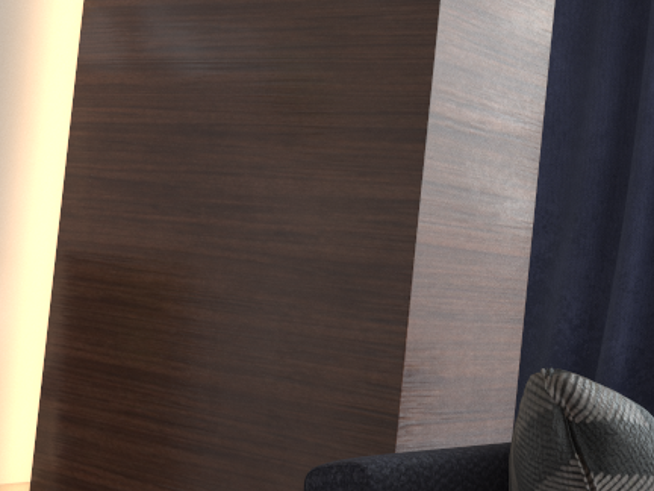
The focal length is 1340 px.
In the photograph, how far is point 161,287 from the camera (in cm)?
302

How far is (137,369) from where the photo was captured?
3.05m

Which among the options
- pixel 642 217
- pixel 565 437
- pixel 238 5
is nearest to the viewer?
pixel 565 437

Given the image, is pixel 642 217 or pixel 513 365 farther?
pixel 642 217

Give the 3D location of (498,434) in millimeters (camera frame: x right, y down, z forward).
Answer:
(374, 410, 2917)

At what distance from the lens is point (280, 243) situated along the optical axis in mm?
2816

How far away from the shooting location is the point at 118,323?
3095mm

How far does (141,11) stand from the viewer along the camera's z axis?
3.12 metres

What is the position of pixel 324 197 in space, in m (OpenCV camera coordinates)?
(0.00, -0.10, 2.75)

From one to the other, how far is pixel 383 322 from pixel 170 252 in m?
0.61

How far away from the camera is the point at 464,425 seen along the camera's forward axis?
2799 mm

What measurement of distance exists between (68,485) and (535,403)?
8.48 ft

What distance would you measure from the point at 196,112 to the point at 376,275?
0.62 metres

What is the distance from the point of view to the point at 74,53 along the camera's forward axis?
3400 mm

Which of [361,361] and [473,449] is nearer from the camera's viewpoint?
[473,449]

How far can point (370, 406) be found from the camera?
2648 mm

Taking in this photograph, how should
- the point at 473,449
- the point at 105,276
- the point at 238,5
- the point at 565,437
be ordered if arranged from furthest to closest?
the point at 105,276, the point at 238,5, the point at 473,449, the point at 565,437

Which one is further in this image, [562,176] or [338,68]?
[562,176]

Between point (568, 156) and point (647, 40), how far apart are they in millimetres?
443

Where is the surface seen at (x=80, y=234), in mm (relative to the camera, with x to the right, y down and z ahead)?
(-587, -28, 3196)

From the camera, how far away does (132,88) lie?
3124 millimetres

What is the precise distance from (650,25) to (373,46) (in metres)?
1.64

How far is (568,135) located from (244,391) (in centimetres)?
182
